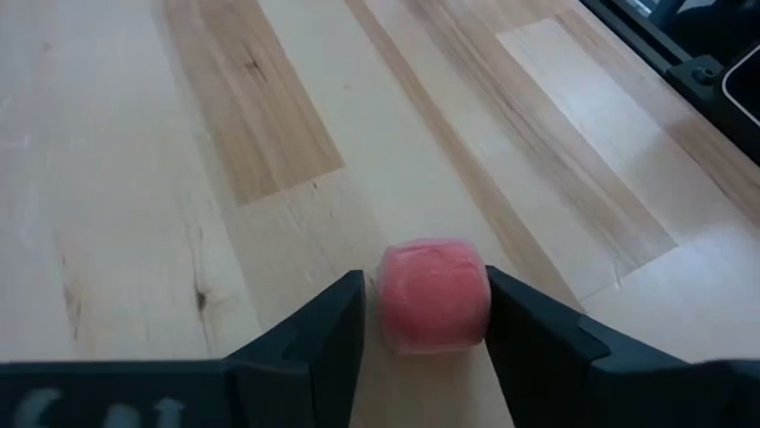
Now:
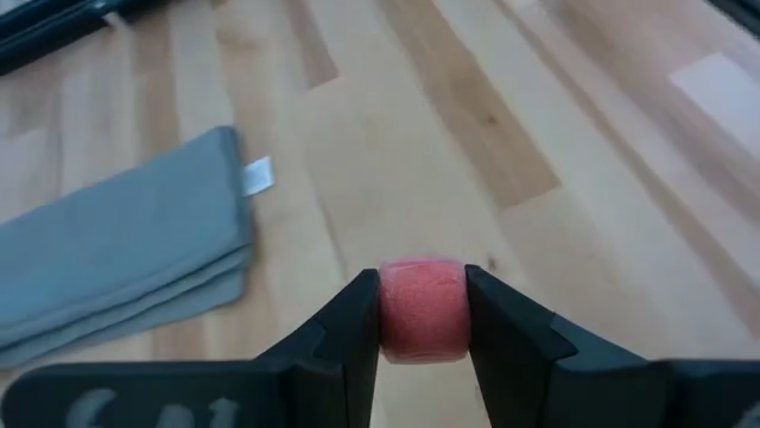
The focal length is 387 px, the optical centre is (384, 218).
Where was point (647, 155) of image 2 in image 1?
[466, 131]
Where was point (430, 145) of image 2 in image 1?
[144, 93]
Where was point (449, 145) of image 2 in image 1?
[176, 95]
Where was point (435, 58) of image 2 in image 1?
out of view
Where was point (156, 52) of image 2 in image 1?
out of view
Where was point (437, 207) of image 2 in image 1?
[126, 194]
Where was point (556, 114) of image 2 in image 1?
[350, 66]
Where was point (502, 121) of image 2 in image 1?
[270, 68]
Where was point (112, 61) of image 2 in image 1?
out of view
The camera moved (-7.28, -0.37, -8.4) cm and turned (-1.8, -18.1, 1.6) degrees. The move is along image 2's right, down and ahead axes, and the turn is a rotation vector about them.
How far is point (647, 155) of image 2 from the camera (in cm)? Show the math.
In image 1: (466, 131)
Lens distortion: small
With the camera's turn undone = (466, 131) rotated by (1.8, 18.1, -1.6) degrees = (606, 101)
Shift in y = 101 - 155 = -54 px
Pixels from centre = 101 - 218 = -117 px
Depth = (focal length * move down - pixels from centre * move ahead) / shift = (387 * (-0.37) - (-117) * (-8.4)) / (-54) = (-143.19 - 982.8) / (-54) = -1125.99 / (-54) = 20.9 cm
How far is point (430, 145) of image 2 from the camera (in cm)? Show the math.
In image 1: (144, 93)
Lens distortion: small
With the camera's turn undone = (144, 93) rotated by (1.8, 18.1, -1.6) degrees = (285, 101)
Shift in x = 285 - 430 = -145 px
Pixels from centre = 285 - 384 = -99 px
Depth = (focal length * move right - pixels from centre * move ahead) / shift = (387 * (-7.28) - (-99) * (-8.4)) / (-145) = (-2817.36 - 831.6) / (-145) = -3648.96 / (-145) = 25.2 cm
